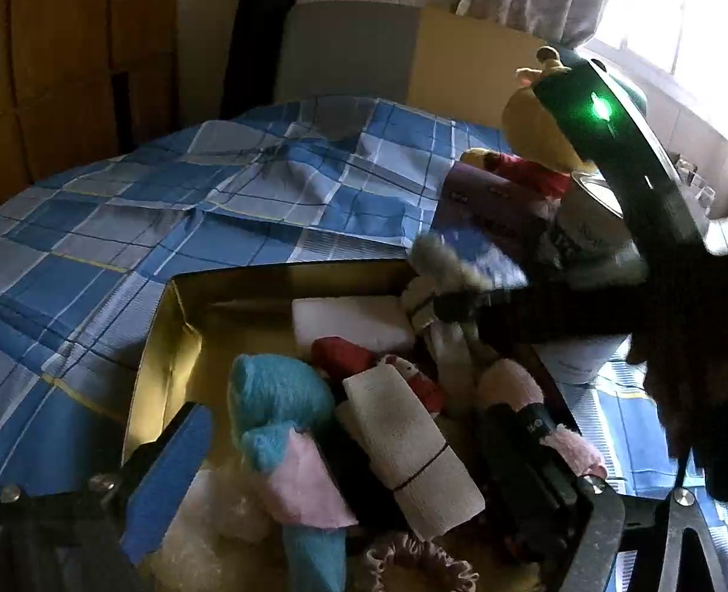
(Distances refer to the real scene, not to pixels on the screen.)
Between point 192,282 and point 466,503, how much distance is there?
0.864 ft

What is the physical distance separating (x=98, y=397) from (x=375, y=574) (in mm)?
243

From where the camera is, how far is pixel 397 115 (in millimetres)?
685

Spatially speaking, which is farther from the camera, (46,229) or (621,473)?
(46,229)

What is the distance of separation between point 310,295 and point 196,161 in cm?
44.6

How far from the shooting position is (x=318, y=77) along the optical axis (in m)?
0.871

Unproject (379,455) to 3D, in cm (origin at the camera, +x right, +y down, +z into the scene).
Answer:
(0.9, 8.3, 18.0)

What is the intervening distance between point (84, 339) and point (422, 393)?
0.999ft

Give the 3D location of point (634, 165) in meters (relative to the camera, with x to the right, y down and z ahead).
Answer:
(0.097, -0.047, 0.098)

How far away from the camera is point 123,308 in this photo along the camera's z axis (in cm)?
30.6

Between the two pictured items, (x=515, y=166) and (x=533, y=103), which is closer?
(x=533, y=103)

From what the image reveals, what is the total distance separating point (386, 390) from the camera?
201mm

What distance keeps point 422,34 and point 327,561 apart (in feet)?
3.526

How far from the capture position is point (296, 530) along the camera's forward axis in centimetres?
14.7

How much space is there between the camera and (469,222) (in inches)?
12.90

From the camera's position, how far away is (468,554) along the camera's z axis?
18.4 centimetres

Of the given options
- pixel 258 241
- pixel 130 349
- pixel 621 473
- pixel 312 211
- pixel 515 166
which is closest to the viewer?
pixel 621 473

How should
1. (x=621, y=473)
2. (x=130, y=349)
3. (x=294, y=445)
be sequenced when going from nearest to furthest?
1. (x=294, y=445)
2. (x=621, y=473)
3. (x=130, y=349)

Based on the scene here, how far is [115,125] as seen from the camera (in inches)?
33.46

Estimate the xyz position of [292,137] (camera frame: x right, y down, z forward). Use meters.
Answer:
(-0.137, -0.313, 0.665)

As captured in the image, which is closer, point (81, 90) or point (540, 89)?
point (540, 89)

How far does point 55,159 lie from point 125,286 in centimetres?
72.1

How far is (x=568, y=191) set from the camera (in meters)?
0.266
